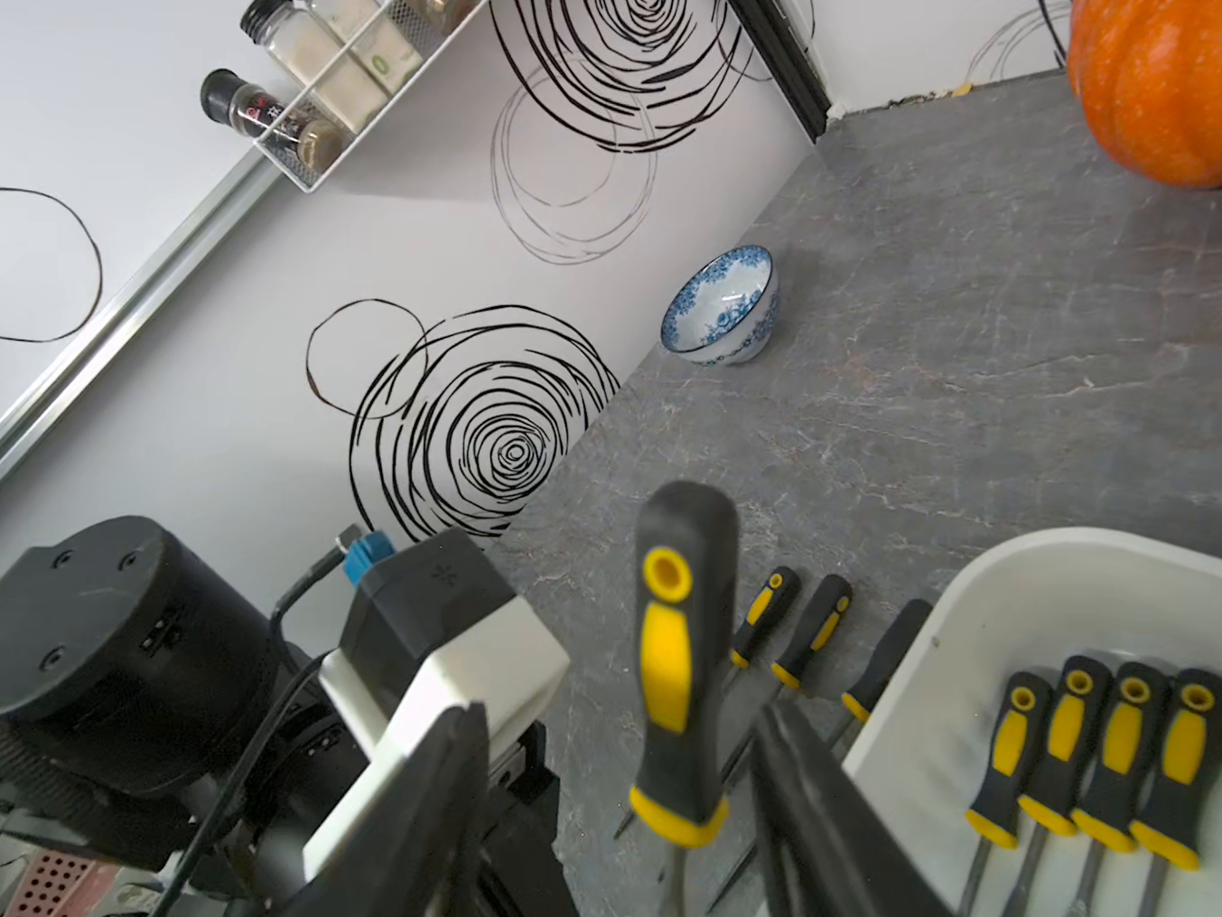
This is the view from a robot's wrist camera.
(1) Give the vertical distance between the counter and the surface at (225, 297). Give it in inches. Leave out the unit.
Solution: 13.3
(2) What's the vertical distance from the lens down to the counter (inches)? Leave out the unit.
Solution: 12.0
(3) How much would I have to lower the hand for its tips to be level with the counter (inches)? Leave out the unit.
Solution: 9.1
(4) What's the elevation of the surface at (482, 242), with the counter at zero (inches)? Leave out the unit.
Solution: 7.7
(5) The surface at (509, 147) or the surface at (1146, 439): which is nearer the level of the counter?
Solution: surface at (1146, 439)
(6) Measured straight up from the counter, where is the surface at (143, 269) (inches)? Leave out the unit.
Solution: 15.5
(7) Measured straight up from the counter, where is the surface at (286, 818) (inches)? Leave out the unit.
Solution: 8.4
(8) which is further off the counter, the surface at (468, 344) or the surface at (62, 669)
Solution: surface at (62, 669)
